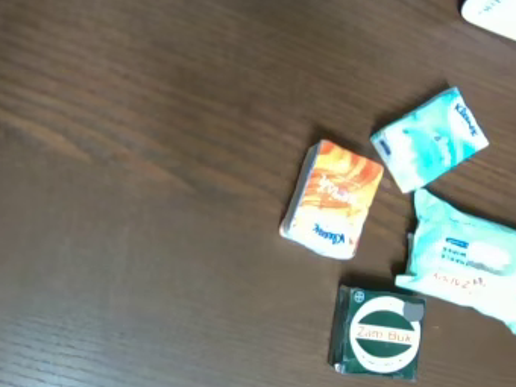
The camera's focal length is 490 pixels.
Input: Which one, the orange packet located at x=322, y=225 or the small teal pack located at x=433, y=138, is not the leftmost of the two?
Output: the small teal pack
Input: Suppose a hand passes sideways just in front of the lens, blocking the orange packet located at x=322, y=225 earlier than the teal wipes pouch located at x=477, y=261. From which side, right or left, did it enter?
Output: left
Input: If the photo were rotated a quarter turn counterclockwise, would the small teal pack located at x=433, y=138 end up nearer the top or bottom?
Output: top
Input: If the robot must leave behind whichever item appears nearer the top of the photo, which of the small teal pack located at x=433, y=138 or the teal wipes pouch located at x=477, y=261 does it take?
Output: the teal wipes pouch
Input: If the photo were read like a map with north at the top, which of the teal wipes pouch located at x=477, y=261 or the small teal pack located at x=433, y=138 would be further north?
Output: the small teal pack
